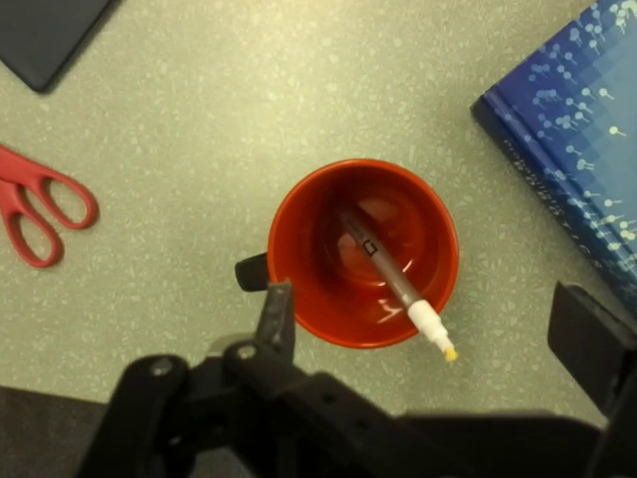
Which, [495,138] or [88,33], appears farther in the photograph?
[88,33]

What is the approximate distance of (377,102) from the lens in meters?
0.296

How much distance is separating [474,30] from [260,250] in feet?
0.611

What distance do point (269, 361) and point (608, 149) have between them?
0.711 ft

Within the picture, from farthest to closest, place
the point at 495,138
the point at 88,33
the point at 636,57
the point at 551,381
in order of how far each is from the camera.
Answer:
the point at 88,33
the point at 551,381
the point at 495,138
the point at 636,57

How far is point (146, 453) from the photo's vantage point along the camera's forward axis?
85 mm

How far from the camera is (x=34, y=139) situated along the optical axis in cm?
34.4

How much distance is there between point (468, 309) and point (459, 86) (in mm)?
135

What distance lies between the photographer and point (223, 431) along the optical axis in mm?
116

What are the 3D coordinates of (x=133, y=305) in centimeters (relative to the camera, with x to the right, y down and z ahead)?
(-13.0, 4.7, 34.5)

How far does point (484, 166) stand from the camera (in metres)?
0.289

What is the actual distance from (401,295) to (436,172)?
10.2cm

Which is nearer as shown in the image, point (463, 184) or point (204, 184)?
point (463, 184)

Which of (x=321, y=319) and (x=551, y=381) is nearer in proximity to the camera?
(x=321, y=319)

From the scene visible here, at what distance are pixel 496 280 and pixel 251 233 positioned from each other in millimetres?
158

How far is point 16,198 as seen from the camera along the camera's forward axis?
1.130ft

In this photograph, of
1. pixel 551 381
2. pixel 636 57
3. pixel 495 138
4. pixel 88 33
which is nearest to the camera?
pixel 636 57

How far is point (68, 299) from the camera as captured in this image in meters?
0.355

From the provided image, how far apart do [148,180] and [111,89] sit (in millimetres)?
65

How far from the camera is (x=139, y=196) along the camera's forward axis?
334 mm

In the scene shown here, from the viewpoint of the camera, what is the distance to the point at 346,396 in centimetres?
9.3

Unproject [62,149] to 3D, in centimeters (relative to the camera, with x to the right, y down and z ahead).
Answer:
(-17.7, -6.2, 34.1)

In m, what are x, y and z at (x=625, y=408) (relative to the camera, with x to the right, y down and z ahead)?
(0.056, 0.031, 0.088)
